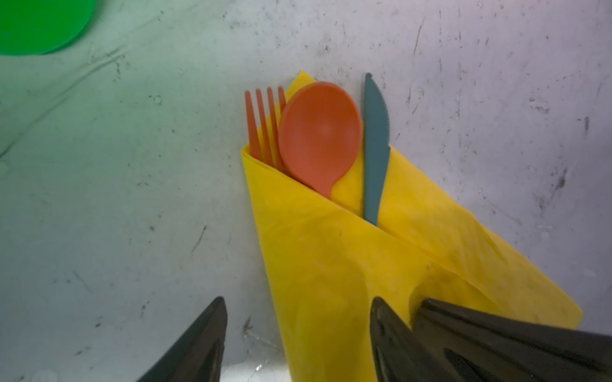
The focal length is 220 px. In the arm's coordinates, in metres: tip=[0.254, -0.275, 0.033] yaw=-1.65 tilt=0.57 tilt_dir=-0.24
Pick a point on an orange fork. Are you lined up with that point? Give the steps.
Orange fork: pixel (253, 135)
Where the gripper would land: (298, 309)
Error right in the image ~ -0.022 m
Error up in the image ~ 0.076 m
Image right, in the arm's axes = (cos(yaw), sin(yaw)) = (cos(-1.65), sin(-1.65)) = (-0.079, -0.997)
Image up, in the arm's axes = (-sin(yaw), cos(yaw)) = (0.997, -0.079)
Move = error right * image right + error up * image up = -0.022 * (-0.079, -0.997) + 0.076 * (0.997, -0.079) = (0.078, 0.016) m
Goal = tip + move = (0.254, -0.275) + (0.078, 0.016) = (0.332, -0.259) m
Length of the move = sqrt(0.078**2 + 0.016**2) = 0.080 m
Lined up (within 0.02 m)? 0.080 >= 0.02, so no
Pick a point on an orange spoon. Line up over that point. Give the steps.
Orange spoon: pixel (319, 132)
Where the gripper would land: (298, 309)
Error right in the image ~ 0.010 m
Error up in the image ~ 0.076 m
Image right, in the arm's axes = (cos(yaw), sin(yaw)) = (cos(-1.65), sin(-1.65)) = (-0.079, -0.997)
Image up, in the arm's axes = (-sin(yaw), cos(yaw)) = (0.997, -0.079)
Move = error right * image right + error up * image up = 0.010 * (-0.079, -0.997) + 0.076 * (0.997, -0.079) = (0.075, -0.016) m
Goal = tip + move = (0.254, -0.275) + (0.075, -0.016) = (0.329, -0.291) m
Length of the move = sqrt(0.075**2 + (-0.016)**2) = 0.077 m
Lined up before the move (within 0.02 m)? 0.077 >= 0.02, so no
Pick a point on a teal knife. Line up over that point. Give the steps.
Teal knife: pixel (375, 149)
Where the gripper would land: (298, 309)
Error right in the image ~ 0.041 m
Error up in the image ~ 0.072 m
Image right, in the arm's axes = (cos(yaw), sin(yaw)) = (cos(-1.65), sin(-1.65)) = (-0.079, -0.997)
Image up, in the arm's axes = (-sin(yaw), cos(yaw)) = (0.997, -0.079)
Move = error right * image right + error up * image up = 0.041 * (-0.079, -0.997) + 0.072 * (0.997, -0.079) = (0.069, -0.047) m
Goal = tip + move = (0.254, -0.275) + (0.069, -0.047) = (0.323, -0.322) m
Length of the move = sqrt(0.069**2 + (-0.047)**2) = 0.083 m
Lined up before the move (within 0.02 m)? 0.083 >= 0.02, so no
